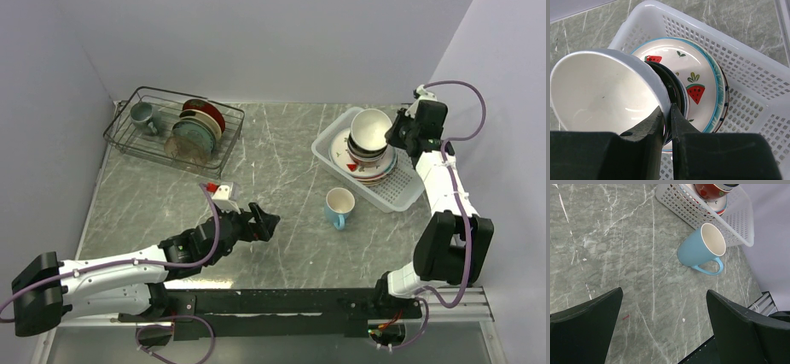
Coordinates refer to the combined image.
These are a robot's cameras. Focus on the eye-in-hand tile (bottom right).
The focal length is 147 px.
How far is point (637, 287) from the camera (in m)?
0.31
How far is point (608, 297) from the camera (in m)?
0.12
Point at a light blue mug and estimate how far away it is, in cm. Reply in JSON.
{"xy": [698, 249], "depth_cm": 32.5}
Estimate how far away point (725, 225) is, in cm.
37.7
